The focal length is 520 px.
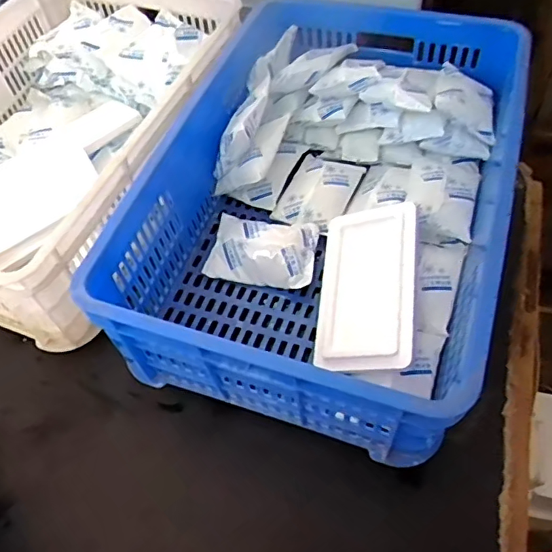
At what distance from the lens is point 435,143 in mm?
750

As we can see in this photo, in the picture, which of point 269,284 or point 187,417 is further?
point 269,284

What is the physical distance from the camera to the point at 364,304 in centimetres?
63.2

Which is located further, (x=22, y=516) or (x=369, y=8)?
(x=369, y=8)

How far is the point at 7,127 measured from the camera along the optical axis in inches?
35.39

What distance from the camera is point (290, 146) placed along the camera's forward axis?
821mm

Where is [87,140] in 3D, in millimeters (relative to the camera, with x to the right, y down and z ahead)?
(-294, -210, 810)

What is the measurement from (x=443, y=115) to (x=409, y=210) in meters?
0.165

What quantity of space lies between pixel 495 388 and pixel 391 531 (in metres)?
0.204

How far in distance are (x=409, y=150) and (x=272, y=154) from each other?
203 mm

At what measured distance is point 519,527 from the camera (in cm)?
54.6

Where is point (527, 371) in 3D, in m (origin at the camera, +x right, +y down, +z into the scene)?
(0.317, 0.121, 0.663)

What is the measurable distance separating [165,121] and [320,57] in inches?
10.67

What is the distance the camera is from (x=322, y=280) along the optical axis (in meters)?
0.701

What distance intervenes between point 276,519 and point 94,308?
0.979ft

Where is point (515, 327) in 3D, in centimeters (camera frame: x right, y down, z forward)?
(30.9, 6.7, 67.9)

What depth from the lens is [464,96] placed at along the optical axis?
2.409 ft

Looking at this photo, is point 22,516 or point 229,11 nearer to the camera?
point 22,516

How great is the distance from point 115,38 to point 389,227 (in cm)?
56.2

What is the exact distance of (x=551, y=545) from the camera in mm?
1171

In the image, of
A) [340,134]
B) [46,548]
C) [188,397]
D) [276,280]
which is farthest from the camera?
[340,134]

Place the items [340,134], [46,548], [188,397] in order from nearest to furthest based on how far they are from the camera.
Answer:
[46,548], [188,397], [340,134]

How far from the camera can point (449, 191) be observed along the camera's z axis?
0.716m
